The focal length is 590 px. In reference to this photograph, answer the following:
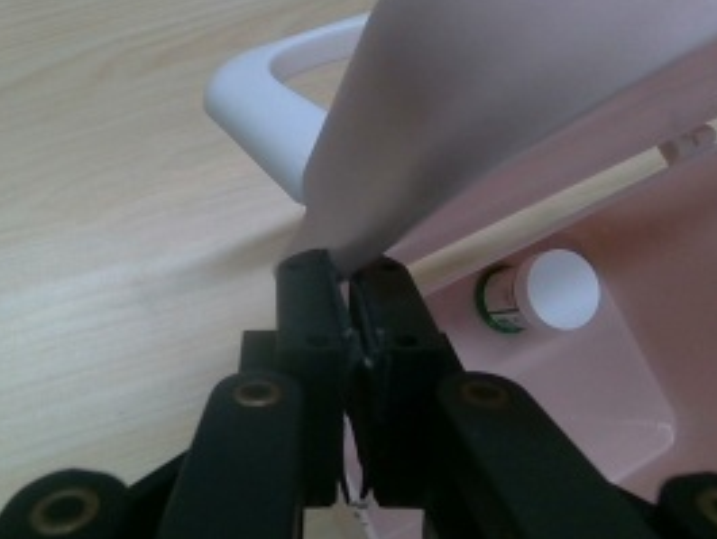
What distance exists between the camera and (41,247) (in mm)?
293

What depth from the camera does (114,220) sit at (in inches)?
12.03

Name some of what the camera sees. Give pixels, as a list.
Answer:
- white curved handle [261,90]

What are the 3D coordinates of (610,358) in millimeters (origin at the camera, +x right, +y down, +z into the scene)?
(146, 52, 367)

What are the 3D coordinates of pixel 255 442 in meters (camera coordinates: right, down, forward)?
(-0.011, 0.019, 0.063)

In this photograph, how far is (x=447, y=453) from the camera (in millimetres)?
73

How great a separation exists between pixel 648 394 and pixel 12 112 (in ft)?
1.309

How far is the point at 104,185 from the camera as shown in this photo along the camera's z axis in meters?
0.307

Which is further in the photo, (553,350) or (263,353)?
(553,350)

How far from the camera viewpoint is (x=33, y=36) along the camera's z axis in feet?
1.017

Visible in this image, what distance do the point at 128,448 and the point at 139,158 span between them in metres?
0.156

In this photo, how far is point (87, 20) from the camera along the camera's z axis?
320mm

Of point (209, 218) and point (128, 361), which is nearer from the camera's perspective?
point (128, 361)

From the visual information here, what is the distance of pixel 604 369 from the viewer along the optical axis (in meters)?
0.364

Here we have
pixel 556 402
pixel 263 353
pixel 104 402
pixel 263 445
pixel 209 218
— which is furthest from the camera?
pixel 556 402

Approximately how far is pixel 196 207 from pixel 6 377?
132 millimetres

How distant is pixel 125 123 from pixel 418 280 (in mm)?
189

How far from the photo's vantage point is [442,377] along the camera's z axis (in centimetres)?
8.1
